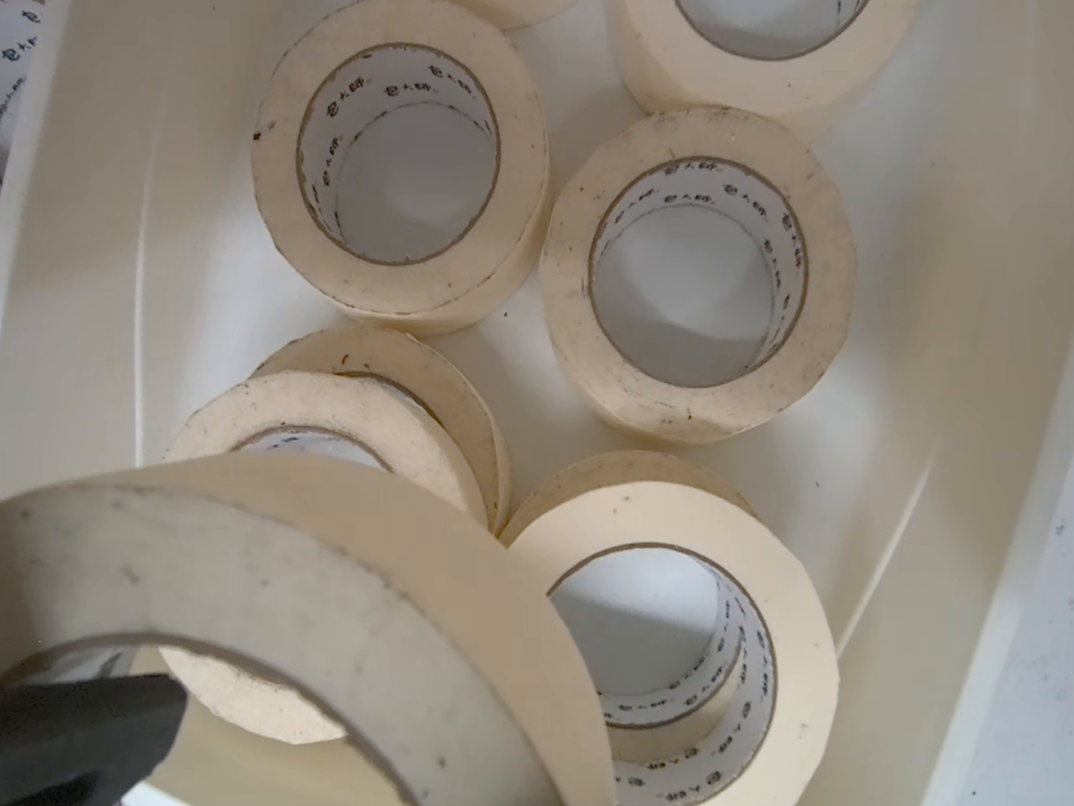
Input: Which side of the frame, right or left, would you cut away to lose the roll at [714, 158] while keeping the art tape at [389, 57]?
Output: right
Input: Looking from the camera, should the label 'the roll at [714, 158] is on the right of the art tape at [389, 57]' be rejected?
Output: no
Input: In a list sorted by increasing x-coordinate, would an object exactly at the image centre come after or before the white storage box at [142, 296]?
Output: after
